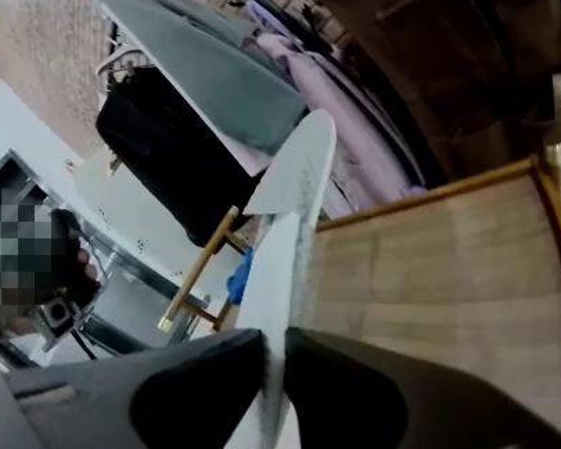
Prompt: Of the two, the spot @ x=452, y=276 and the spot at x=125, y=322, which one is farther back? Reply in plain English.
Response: It would be the spot at x=125, y=322.

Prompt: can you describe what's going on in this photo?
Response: it's a tilted, slightly blurry indoor view with clothes hanging up near the top and a light wooden-looking panel on the right. a pale, flat piece with a rounded tip sticks up in the middle, with the dark gripper fingers at the bottom. on the left there's a person with a pixelated face, near what looks like some metal framing.

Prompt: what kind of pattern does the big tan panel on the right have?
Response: it has a streaky pattern that looks like wood grain.

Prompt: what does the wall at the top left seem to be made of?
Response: looks like brick

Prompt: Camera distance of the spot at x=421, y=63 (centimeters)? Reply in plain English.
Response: Roughly 20.0 centimetres.

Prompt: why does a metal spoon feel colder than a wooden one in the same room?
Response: metal conducts heat away from your hand faster than wood does.

